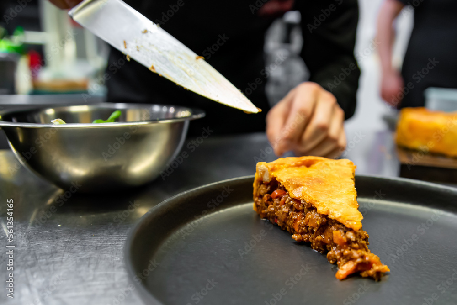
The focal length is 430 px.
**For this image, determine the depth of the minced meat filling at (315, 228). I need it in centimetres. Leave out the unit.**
26.2

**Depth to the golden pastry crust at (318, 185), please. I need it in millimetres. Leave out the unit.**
280

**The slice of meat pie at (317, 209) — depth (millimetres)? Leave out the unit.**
258

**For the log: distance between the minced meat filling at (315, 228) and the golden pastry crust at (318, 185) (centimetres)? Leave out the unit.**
3.1

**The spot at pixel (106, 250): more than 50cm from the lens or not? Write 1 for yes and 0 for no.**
0

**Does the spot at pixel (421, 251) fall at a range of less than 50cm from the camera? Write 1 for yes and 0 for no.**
1

